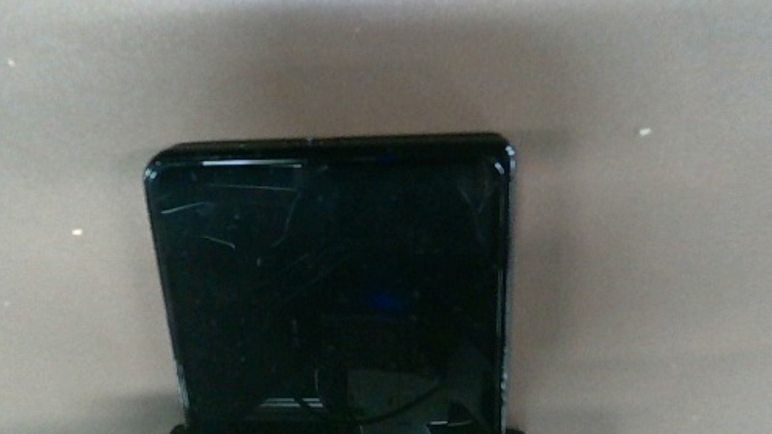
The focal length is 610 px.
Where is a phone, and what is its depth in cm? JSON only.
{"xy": [334, 270], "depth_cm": 12.0}
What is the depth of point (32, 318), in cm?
13.8
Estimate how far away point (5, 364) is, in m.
0.143
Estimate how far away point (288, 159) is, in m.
0.114
